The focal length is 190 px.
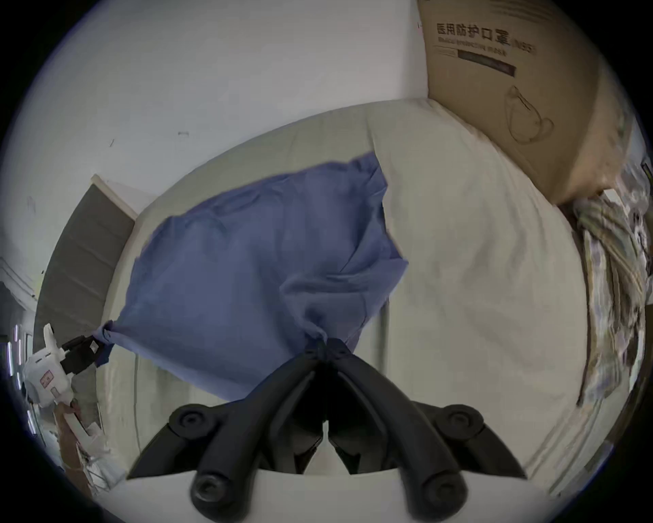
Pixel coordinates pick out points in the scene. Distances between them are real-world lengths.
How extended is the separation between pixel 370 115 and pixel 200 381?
68.7 centimetres

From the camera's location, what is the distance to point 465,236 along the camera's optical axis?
212mm

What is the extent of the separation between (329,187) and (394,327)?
235 millimetres

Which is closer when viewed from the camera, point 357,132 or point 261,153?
point 357,132

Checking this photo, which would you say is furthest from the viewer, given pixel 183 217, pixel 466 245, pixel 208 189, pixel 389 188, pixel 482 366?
pixel 208 189

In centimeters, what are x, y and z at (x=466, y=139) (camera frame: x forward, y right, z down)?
(31.0, 32.3, -28.3)

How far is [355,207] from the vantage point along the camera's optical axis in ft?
0.892

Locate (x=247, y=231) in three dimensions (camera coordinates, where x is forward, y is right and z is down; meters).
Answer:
(0.297, -0.130, -0.050)

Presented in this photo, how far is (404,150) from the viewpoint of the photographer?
32.4 centimetres

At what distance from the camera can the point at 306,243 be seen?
25.6 cm

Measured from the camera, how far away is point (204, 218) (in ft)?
1.144

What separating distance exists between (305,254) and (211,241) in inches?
7.60

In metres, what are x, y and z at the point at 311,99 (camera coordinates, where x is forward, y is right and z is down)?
(0.511, -0.053, -0.555)

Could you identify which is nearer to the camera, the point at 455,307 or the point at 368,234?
the point at 455,307

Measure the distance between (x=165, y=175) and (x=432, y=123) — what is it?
102.8cm

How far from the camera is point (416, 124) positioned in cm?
37.4

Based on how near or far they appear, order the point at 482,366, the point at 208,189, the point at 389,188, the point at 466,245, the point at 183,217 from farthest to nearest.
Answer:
the point at 208,189, the point at 183,217, the point at 389,188, the point at 466,245, the point at 482,366

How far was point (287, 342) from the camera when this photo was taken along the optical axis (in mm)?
190

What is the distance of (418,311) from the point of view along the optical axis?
188 millimetres

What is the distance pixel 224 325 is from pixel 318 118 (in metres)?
0.629

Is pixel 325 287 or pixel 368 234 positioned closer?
pixel 325 287

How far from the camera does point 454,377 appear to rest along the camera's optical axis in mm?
145

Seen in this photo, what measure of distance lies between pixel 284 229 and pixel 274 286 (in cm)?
9.3
